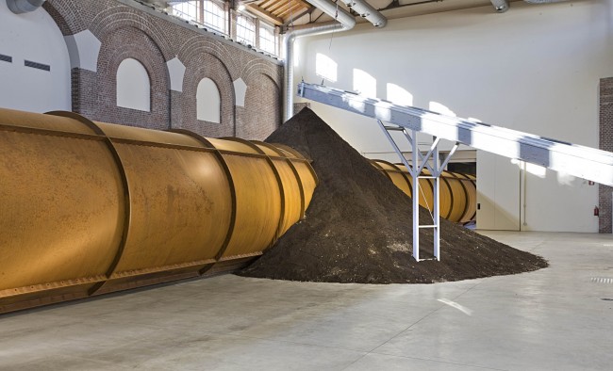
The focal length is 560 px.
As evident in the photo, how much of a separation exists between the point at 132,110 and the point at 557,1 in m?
16.6

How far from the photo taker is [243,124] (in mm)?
25562

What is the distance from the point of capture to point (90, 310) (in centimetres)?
708

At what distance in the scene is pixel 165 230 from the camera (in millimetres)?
8445

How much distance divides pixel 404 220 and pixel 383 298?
4284 mm

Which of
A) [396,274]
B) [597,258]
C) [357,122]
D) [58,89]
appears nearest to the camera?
[396,274]

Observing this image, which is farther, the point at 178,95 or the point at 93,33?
the point at 178,95

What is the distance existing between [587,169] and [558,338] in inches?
80.9

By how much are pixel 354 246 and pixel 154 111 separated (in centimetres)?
1260

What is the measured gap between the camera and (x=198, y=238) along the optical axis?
30.0 feet

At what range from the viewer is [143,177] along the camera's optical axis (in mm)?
8133

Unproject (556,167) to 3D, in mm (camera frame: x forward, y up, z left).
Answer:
(6816, 226, -3070)

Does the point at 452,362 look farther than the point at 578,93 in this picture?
No

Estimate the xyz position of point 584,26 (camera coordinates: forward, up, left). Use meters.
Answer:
(21.36, 6.11, -10.67)

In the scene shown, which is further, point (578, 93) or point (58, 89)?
point (578, 93)

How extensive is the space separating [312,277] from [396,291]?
5.50 ft

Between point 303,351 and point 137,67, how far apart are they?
16.9 metres

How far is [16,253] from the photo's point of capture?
6.34 metres

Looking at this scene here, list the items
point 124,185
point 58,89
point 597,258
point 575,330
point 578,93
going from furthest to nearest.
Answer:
point 578,93 > point 58,89 > point 597,258 > point 124,185 > point 575,330

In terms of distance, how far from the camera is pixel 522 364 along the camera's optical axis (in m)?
4.73

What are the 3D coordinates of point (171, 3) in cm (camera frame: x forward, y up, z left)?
(2025, 665, 493)

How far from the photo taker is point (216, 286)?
29.4 ft

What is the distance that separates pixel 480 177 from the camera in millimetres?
22719
